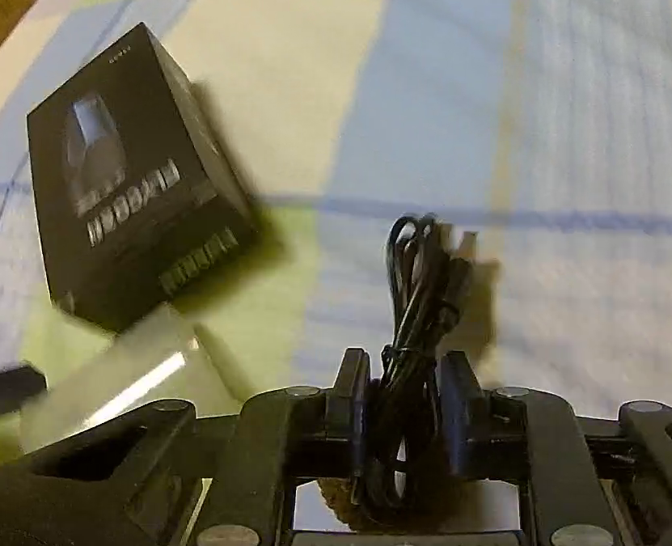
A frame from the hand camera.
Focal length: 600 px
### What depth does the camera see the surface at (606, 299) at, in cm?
17.8 centimeters

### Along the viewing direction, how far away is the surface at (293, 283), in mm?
225 millimeters

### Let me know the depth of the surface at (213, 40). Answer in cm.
32.3 centimeters

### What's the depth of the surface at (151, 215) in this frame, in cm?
20.8 centimeters

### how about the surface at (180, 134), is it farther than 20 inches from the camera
No

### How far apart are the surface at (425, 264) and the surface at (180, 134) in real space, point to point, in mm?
121 millimeters

